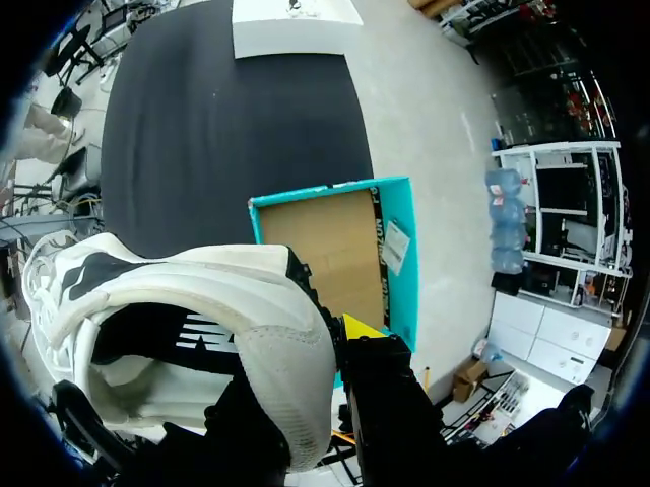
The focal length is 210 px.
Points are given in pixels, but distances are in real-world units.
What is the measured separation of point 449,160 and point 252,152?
5.864 feet

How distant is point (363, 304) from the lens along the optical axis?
542 mm

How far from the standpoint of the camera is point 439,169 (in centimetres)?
156.1

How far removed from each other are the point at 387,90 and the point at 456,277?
1.756m

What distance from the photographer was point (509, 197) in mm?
1609

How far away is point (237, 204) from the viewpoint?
0.426 metres

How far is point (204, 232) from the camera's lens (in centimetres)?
41.0

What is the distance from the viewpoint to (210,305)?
0.064 m

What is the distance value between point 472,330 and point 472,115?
2.523 m

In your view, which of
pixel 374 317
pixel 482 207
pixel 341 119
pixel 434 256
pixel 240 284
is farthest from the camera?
pixel 482 207

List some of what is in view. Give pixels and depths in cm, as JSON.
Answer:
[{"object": "paper tag", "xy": [395, 245], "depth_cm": 45.6}]

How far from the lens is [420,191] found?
4.970 ft

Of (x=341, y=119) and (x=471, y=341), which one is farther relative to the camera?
(x=471, y=341)

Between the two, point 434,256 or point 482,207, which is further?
point 482,207

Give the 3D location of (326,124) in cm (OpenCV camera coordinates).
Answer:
(0.0, -27.7, 46.5)

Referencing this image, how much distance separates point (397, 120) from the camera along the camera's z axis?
140.1cm

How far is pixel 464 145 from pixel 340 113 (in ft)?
6.154

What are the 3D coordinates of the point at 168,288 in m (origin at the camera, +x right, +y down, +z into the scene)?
(-0.059, 0.018, 0.063)
